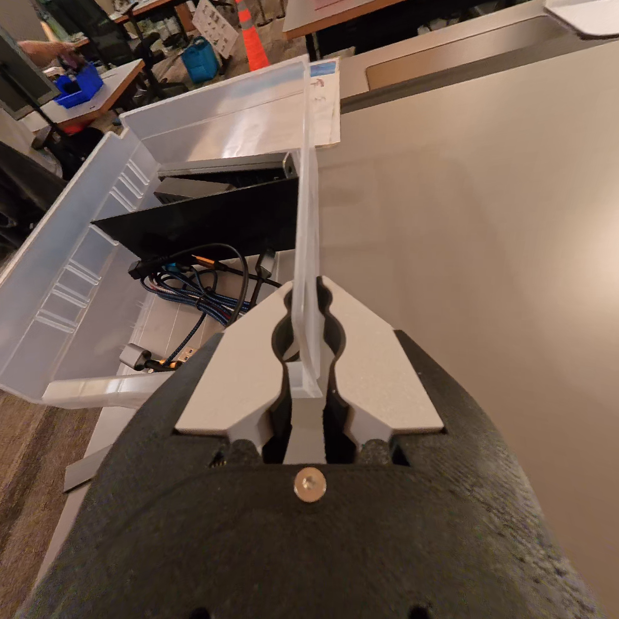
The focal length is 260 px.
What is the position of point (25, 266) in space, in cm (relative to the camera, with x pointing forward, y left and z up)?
(18.6, 20.3, 3.1)

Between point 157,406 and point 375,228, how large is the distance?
0.778 feet

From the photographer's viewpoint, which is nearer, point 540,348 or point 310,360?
point 310,360

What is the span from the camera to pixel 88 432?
122.7 centimetres

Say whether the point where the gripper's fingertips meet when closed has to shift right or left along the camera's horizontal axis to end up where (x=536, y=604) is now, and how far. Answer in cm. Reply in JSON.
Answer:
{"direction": "right", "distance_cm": 3.3}

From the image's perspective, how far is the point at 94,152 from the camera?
24.8 centimetres

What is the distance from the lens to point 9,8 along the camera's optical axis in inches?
61.91

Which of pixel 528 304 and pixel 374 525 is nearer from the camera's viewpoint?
pixel 374 525

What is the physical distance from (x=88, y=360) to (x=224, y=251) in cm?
14.8

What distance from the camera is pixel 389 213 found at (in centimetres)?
25.9

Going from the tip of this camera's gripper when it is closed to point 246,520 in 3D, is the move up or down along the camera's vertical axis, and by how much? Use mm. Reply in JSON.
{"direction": "down", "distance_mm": 53}

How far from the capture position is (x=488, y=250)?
213 millimetres

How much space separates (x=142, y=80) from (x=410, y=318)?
498.1cm

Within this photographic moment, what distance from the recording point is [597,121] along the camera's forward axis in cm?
25.1

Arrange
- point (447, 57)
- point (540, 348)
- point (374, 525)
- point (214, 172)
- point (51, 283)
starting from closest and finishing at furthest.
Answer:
point (374, 525) → point (540, 348) → point (51, 283) → point (214, 172) → point (447, 57)

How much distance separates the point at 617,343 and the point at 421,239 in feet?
0.470

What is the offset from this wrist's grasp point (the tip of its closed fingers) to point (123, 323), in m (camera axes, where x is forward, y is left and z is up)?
(0.098, 0.179, -0.029)

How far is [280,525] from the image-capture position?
0.045 metres

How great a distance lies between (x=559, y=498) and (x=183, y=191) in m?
0.368

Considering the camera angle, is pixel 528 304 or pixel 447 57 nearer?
pixel 528 304

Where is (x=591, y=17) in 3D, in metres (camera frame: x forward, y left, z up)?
(0.335, -0.363, 0.376)

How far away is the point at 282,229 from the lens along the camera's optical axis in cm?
23.7

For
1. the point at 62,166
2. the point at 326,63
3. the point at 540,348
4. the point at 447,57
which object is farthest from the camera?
the point at 62,166

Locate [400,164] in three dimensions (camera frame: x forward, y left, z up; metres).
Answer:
(0.290, -0.101, 0.161)

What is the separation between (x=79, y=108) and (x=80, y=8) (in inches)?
74.92

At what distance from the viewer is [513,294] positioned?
0.190 metres

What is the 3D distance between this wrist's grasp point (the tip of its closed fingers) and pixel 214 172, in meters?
0.208
